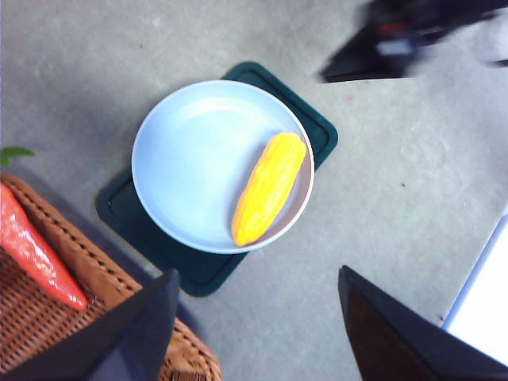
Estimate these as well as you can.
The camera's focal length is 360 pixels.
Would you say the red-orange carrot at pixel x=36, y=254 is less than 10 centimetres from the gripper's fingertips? no
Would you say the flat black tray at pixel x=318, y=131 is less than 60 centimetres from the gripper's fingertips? yes
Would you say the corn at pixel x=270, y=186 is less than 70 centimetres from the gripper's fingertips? yes
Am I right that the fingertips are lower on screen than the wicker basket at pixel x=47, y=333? no
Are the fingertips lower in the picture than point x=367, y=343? no
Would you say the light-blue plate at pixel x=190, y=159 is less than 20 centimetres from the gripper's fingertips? no
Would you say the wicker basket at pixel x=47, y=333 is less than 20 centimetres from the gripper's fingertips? no
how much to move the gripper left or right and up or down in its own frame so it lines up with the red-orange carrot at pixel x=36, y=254 left 20.3 centimetres and down 9.8 centimetres
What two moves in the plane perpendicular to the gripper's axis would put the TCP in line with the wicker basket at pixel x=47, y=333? left 20.6 centimetres and down 18.1 centimetres
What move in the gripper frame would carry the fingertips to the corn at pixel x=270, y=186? right 1.0 centimetres, down 6.2 centimetres and forward 26.6 centimetres
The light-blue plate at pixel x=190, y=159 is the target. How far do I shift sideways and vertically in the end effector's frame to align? left 8.3 centimetres and down 4.3 centimetres
